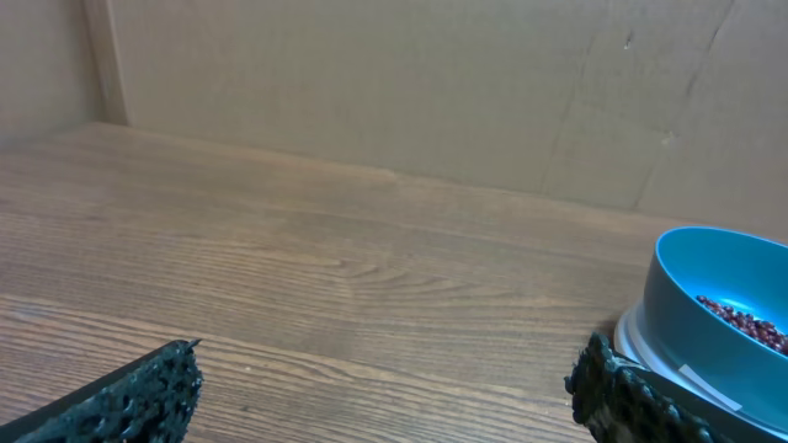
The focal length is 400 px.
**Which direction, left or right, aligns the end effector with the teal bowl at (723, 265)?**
Right

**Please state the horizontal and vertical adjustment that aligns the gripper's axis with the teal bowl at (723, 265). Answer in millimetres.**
283 millimeters to the right; 111 millimeters down

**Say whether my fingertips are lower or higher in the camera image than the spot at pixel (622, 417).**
Higher

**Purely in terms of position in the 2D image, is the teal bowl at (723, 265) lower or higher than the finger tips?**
Higher

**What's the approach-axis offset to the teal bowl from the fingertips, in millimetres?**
~220 millimeters

